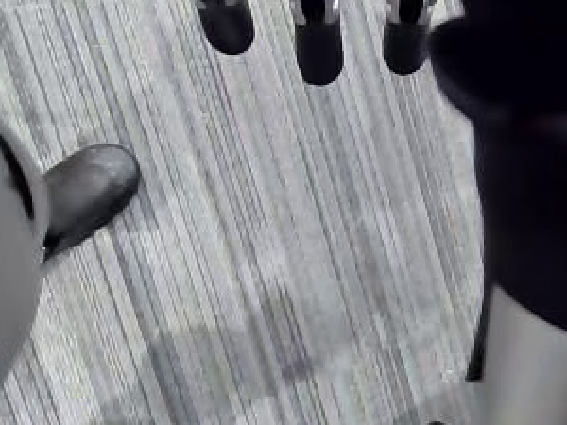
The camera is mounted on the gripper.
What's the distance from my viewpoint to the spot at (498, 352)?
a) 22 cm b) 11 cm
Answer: b
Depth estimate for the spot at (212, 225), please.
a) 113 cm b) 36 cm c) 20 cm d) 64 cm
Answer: d
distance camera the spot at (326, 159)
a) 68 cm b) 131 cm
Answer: a
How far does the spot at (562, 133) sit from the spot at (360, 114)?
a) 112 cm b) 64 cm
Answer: b
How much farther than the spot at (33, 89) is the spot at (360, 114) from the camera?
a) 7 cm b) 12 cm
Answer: b
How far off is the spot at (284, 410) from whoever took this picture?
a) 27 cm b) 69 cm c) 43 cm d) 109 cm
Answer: b
